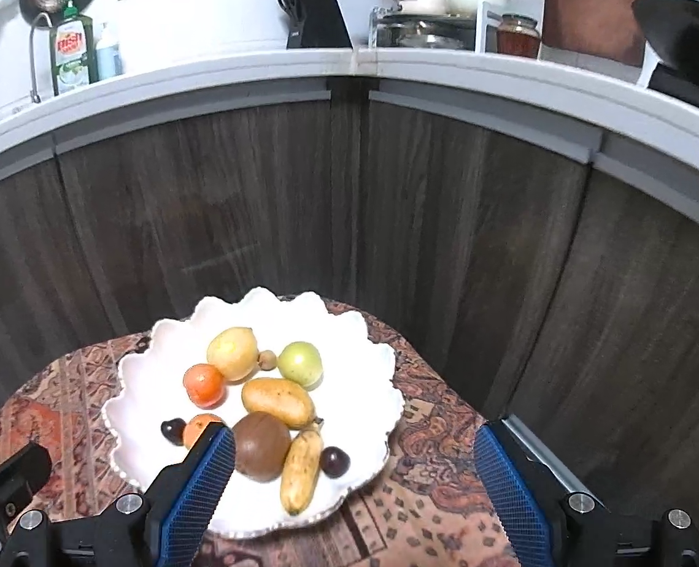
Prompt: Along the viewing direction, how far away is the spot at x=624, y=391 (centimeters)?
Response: About 27.0 cm.

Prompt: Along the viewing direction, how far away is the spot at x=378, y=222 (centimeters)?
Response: About 58.9 cm.

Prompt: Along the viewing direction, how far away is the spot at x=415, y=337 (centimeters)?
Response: About 57.2 cm.

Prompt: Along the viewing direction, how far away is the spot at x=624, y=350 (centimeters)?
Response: About 26.7 cm.

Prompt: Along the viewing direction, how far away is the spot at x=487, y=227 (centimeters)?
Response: About 38.5 cm.

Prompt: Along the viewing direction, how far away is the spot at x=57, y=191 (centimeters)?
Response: About 38.3 cm.

